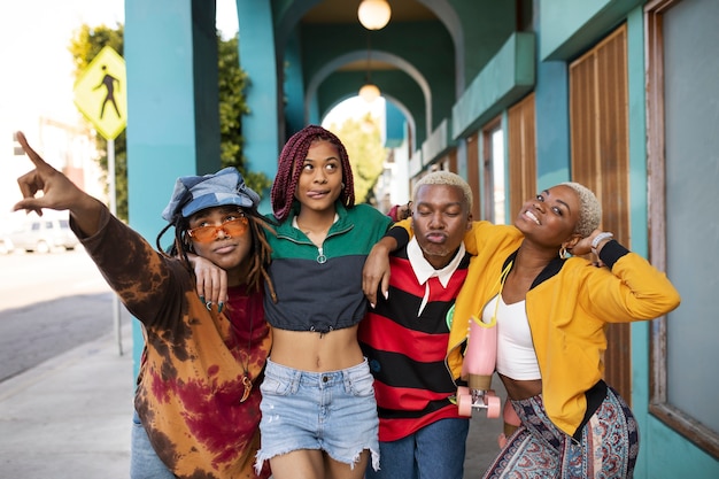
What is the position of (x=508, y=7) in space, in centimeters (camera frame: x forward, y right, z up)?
(920, 221, 344)

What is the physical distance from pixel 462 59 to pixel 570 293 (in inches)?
311

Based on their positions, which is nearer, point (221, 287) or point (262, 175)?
point (221, 287)

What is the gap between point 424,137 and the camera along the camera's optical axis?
1798cm

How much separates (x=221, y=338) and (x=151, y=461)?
1.76 ft

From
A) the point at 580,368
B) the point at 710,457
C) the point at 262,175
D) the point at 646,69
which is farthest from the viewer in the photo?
the point at 262,175

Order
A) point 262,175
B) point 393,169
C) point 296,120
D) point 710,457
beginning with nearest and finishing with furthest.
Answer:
point 710,457 → point 262,175 → point 296,120 → point 393,169

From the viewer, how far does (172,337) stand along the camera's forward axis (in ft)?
7.30

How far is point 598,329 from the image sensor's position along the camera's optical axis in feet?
7.11

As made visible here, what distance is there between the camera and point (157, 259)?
210 centimetres

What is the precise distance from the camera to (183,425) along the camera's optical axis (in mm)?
2268

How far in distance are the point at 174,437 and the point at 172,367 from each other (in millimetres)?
259

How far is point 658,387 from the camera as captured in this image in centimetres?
359

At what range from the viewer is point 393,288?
104 inches

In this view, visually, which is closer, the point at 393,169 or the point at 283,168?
the point at 283,168

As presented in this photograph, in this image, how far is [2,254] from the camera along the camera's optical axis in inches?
1043

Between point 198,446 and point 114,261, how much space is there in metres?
0.80

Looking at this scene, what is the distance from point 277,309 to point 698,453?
226 cm

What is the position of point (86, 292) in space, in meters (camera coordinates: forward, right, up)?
(13.67, -6.02, -1.17)

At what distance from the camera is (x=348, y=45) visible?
14.1 m

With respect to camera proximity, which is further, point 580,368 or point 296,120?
point 296,120

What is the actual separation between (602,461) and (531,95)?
192 inches

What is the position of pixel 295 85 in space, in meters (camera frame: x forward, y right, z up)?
(13.25, -1.36, 3.29)
